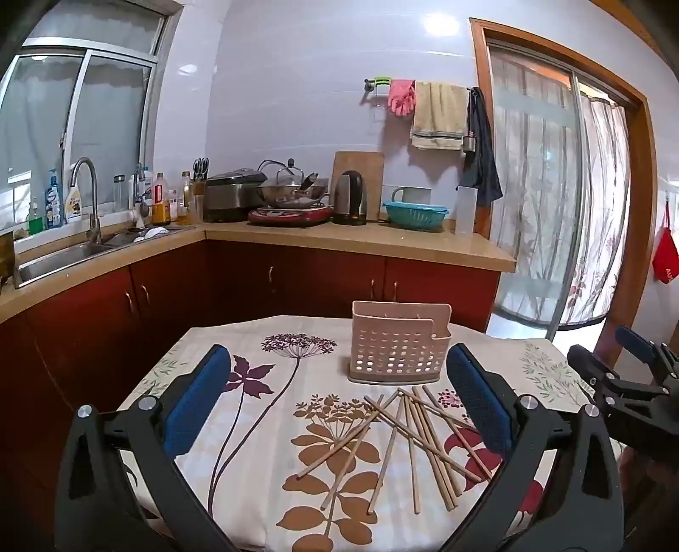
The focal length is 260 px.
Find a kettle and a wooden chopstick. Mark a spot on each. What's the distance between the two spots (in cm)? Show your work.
Kettle: pixel (350, 187), depth ≈ 102.0 cm
Wooden chopstick: pixel (472, 453), depth ≈ 28.3 cm
Offset in the image plane ≈ 63.7 cm
Depth offset = 102.0 - 28.3 = 73.7 cm
Straight-line distance = sqrt(offset in the image plane^2 + depth offset^2) = sqrt(63.7^2 + 73.7^2) = 97.4 cm
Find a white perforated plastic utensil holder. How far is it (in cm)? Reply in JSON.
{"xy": [399, 342], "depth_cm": 42.7}
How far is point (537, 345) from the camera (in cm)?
54.8
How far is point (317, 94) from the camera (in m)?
1.189
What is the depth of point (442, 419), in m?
0.366
